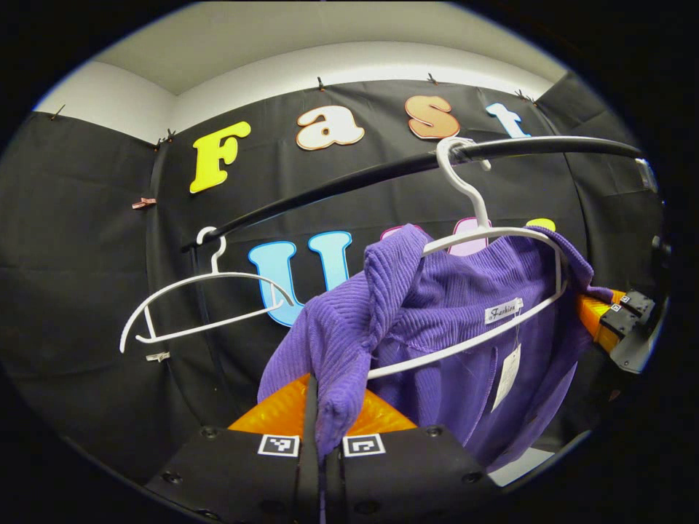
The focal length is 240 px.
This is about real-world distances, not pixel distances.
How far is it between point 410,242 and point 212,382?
3.334ft

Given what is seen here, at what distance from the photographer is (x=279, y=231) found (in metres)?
0.70

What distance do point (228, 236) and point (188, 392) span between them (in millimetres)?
804

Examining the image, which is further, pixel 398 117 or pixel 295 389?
pixel 398 117

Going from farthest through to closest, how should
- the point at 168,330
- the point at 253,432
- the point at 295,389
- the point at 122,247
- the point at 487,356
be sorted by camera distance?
1. the point at 168,330
2. the point at 122,247
3. the point at 487,356
4. the point at 295,389
5. the point at 253,432

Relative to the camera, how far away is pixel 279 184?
70.5 cm

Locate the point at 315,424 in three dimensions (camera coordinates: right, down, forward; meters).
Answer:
(-0.012, 0.080, 0.077)

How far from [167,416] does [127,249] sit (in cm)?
82.6

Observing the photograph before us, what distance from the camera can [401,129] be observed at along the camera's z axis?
678mm

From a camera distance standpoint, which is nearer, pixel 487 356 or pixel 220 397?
pixel 487 356

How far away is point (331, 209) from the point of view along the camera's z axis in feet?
2.26

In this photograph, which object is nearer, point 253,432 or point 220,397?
point 253,432

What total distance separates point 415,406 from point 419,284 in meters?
0.10

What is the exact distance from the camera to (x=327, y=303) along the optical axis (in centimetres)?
14.8

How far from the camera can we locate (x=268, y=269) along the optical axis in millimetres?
688

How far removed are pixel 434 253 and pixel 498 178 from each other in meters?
0.72

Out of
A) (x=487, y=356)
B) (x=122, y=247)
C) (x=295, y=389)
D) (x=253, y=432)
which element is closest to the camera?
(x=253, y=432)

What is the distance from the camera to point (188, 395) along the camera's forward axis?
67.2 cm

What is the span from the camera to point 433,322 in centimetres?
15.8

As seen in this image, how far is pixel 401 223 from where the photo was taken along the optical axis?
67.5 centimetres

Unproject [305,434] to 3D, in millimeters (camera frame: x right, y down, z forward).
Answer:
(-15, 80, 69)

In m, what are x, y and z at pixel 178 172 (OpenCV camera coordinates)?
(-0.715, -0.447, 0.730)

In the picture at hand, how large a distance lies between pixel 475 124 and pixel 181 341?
59.95 inches
